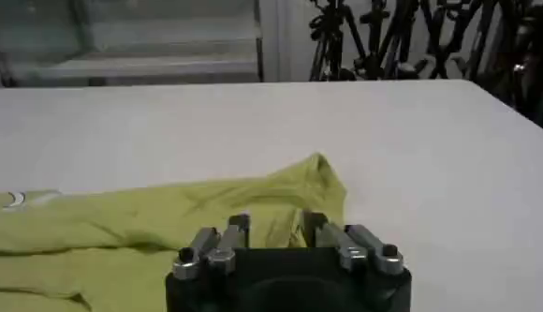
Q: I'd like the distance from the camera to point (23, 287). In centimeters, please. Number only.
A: 22.6
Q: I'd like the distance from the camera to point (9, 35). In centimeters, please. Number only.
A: 111.9
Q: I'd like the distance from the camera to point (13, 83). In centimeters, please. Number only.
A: 114.2
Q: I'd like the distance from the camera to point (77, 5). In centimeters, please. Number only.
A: 141.4
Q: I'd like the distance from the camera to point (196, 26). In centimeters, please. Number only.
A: 140.8
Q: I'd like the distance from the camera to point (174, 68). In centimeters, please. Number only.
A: 111.7
